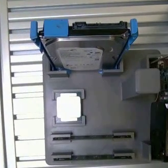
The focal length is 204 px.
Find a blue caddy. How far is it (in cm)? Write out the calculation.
Pixel: (81, 52)
Edges: (37, 46), (130, 46)
Size in the image = 130 - 37 = 93 px
True size ≈ 11.1 cm
Distance = focal length * true size / size in the image = 204 * 11.1 / 93 = 24.3 cm
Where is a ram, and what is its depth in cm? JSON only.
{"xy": [92, 136], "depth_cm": 37.0}
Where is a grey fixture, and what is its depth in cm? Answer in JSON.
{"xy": [96, 106], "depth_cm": 36.9}
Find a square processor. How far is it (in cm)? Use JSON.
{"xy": [68, 107], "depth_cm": 35.7}
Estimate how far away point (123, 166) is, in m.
0.381
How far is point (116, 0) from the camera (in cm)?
38.0
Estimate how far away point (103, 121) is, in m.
0.369
